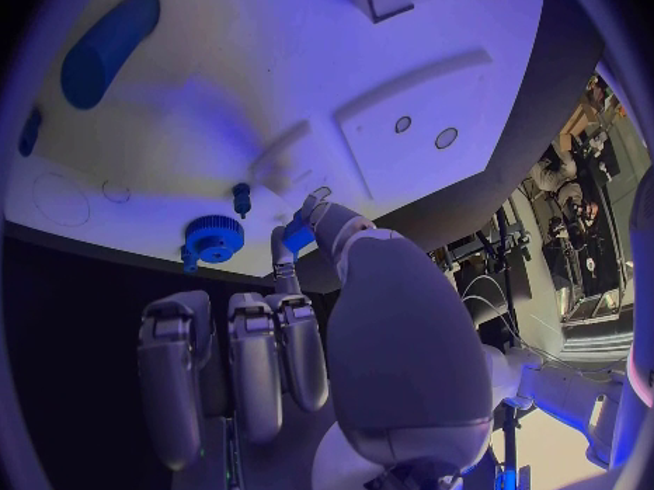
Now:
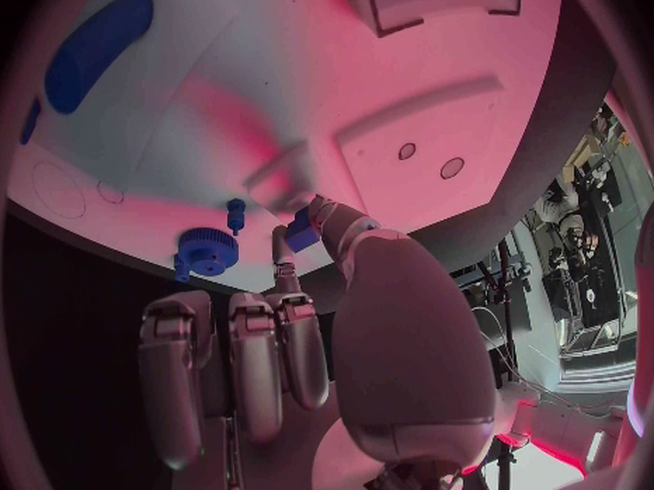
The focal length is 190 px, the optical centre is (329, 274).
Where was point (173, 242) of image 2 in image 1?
[180, 234]
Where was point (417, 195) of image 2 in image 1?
[414, 166]
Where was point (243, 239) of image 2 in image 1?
[249, 223]
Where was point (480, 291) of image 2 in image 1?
[480, 261]
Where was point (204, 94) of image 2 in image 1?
[208, 86]
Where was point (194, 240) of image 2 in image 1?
[201, 229]
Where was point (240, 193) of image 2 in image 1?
[245, 177]
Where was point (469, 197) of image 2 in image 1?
[464, 165]
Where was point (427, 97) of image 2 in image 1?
[419, 73]
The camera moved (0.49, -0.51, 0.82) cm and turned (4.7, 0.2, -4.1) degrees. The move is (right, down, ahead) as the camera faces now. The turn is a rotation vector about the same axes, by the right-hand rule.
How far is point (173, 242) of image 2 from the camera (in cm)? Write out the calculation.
In image 1: (180, 234)
Lens distortion: too large to triangulate
Estimated depth ≈ 15.0 cm
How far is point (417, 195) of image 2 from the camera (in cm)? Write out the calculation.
In image 1: (414, 166)
Lens distortion: too large to triangulate
Estimated depth ≈ 15.8 cm
